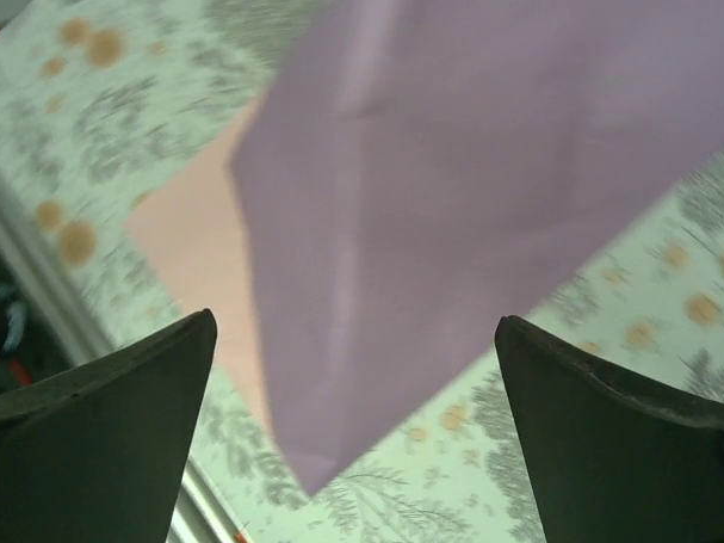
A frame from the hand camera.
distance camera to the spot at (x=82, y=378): 9 cm
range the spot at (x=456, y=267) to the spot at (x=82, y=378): 27 cm
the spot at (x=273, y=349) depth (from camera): 34 cm
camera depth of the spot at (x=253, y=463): 34 cm
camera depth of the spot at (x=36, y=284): 39 cm
